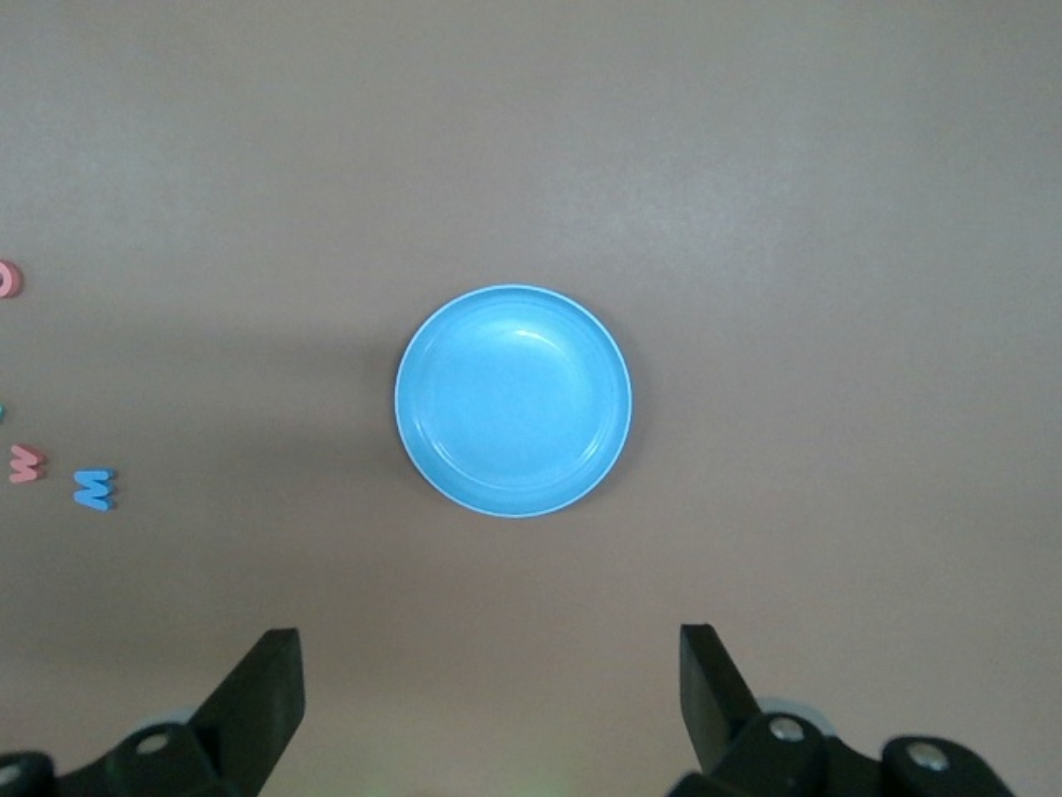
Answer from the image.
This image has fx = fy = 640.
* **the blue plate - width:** 19.7 centimetres
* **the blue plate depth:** 55.0 centimetres
